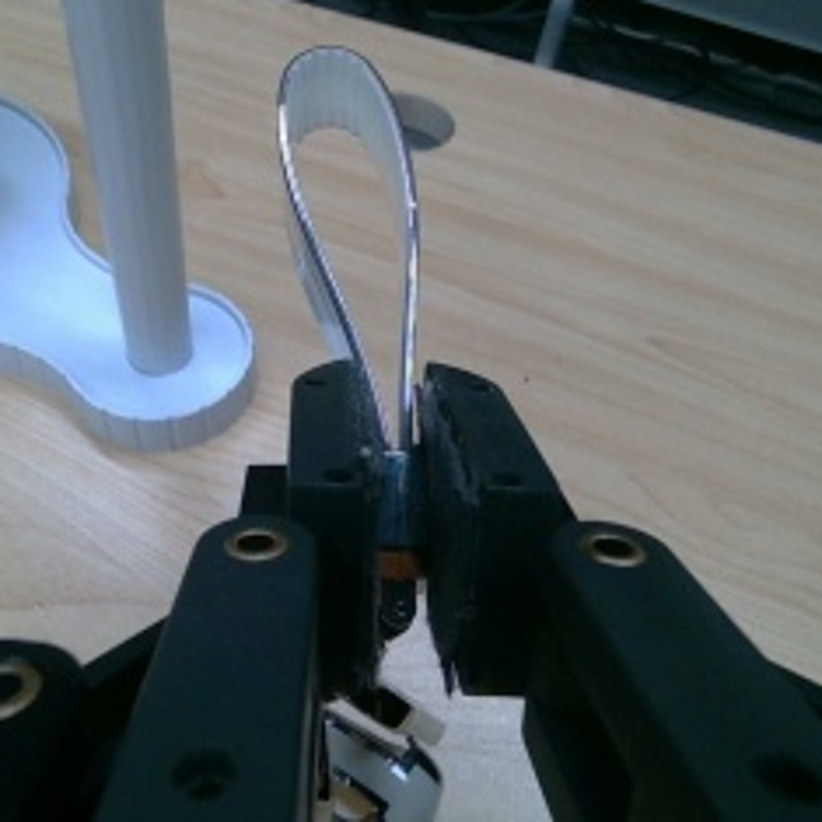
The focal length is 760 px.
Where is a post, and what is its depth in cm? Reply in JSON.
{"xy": [120, 155], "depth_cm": 17.2}
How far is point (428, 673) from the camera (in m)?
0.192
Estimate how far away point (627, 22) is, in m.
1.773
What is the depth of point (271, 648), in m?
0.059
